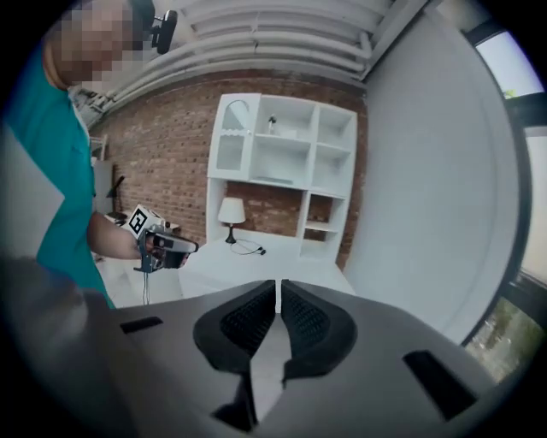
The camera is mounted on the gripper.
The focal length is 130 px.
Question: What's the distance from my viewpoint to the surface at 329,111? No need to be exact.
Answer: 75cm

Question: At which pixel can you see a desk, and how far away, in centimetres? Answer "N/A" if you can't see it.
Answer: 257,261, 85cm

